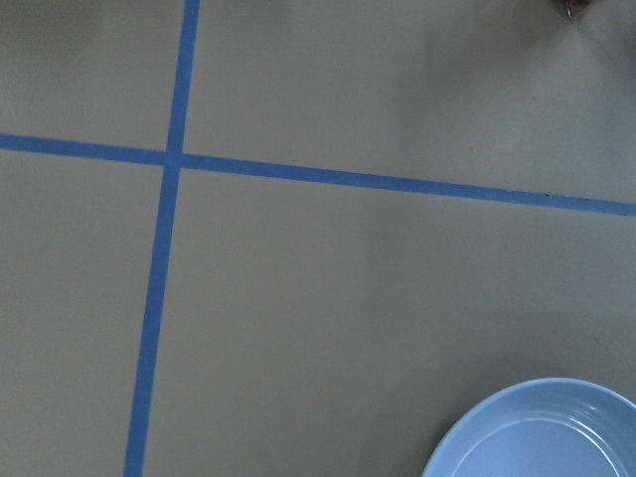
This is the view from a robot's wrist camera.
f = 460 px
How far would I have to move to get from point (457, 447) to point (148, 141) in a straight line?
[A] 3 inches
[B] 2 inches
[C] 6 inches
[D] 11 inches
D
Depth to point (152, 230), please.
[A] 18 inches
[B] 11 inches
B
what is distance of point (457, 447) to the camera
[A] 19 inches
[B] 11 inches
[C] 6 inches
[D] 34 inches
B
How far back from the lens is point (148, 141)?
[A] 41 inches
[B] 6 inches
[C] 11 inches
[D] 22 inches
C
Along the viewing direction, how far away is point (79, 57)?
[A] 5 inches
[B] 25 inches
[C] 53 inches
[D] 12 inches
D
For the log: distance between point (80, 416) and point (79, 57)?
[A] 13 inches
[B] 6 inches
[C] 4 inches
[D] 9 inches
D
